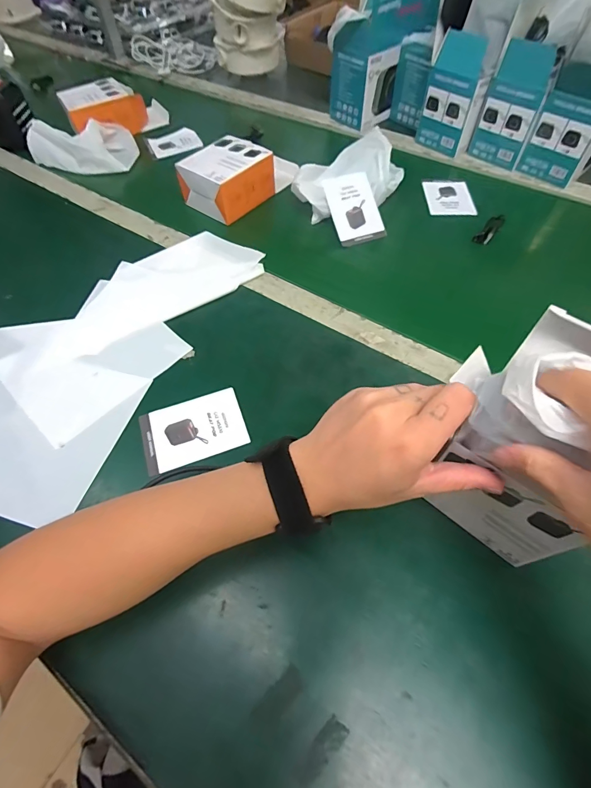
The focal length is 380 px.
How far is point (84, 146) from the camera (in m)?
0.62
